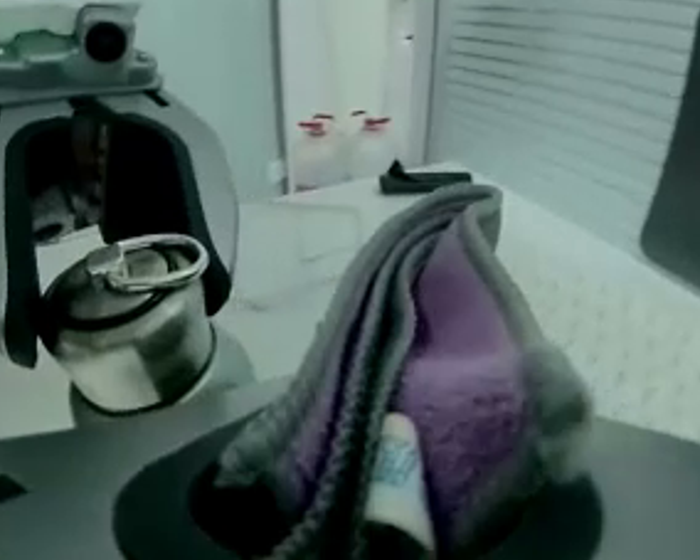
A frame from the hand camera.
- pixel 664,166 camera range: 26.1 centimeters
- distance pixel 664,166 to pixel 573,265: 12.4 centimeters
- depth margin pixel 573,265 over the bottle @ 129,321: 22.9 centimeters
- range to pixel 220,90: 119.0 centimeters
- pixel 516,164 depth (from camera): 44.5 centimeters
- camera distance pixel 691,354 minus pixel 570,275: -9.9 centimeters
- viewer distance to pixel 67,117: 11.9 centimeters
